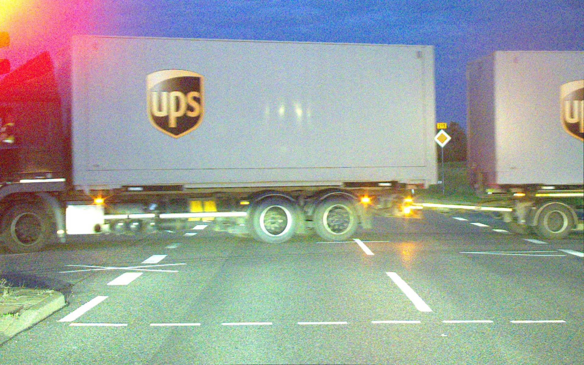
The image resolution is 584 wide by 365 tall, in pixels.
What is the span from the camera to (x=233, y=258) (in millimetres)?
17203

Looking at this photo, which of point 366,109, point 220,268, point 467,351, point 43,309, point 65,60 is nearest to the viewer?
point 467,351

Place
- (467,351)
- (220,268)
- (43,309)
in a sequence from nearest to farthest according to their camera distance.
(467,351) → (43,309) → (220,268)

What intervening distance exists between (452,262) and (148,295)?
238 inches

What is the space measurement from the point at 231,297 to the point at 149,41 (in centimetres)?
874

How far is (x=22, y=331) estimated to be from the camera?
9.32m

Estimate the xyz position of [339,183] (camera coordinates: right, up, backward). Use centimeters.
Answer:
(100, -10, -2077)

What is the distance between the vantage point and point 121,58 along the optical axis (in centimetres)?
1944

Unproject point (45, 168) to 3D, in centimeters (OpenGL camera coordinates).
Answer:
(-446, 20, -1898)

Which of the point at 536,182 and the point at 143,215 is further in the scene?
the point at 536,182

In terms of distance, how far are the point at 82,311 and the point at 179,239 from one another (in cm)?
1057

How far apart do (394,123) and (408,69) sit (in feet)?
3.72

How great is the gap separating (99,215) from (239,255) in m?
3.17

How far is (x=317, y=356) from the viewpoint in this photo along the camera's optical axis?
834 cm

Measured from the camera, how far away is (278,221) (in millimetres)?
20407

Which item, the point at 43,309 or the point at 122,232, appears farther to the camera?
the point at 122,232

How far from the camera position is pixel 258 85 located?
20236 mm

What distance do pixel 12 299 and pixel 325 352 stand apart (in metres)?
3.91

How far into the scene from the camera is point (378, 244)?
20321 millimetres

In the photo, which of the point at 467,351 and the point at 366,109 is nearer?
the point at 467,351

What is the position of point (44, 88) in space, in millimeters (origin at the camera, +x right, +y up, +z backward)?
(-4566, 1677, -19358)

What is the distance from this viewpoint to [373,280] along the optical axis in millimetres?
13718

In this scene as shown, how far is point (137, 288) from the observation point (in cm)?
1296
